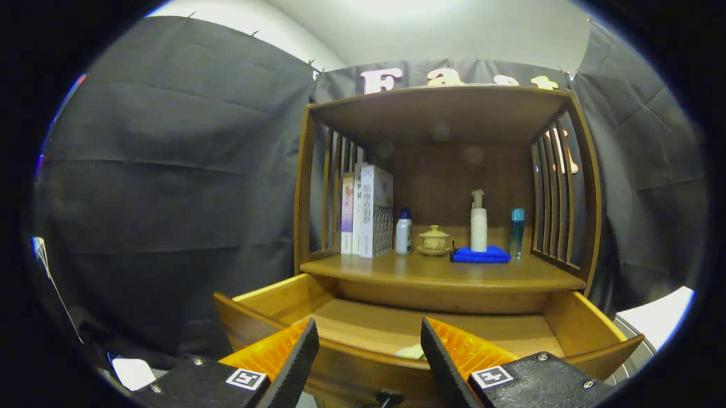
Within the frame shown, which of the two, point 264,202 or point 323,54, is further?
point 323,54

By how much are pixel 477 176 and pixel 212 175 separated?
3.240ft

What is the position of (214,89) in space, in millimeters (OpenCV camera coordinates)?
(-714, -658, 812)

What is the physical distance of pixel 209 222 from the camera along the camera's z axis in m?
0.782

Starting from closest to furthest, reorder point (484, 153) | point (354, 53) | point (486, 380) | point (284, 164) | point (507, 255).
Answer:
point (486, 380) → point (507, 255) → point (484, 153) → point (284, 164) → point (354, 53)

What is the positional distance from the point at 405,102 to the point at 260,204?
0.823 meters

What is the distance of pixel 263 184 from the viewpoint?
1.033 metres

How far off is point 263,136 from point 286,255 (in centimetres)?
70.4

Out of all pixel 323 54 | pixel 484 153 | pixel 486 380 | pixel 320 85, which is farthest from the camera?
pixel 323 54

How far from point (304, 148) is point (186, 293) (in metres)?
0.793

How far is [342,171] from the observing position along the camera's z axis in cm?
61.9

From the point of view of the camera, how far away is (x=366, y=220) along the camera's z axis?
54.2 centimetres

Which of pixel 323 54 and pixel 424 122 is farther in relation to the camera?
pixel 323 54

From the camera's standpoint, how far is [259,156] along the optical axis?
1.042 metres

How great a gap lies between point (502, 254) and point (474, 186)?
274 mm

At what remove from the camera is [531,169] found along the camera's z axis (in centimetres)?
56.5

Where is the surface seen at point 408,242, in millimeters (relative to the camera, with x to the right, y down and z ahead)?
(117, 111, 577)

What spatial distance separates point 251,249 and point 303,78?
139.6 centimetres

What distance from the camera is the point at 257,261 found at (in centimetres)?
91.6

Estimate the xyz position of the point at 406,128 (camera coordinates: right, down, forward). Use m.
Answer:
(0.114, -0.233, 0.582)

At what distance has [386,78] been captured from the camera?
4.725 ft

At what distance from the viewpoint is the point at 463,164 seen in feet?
2.158
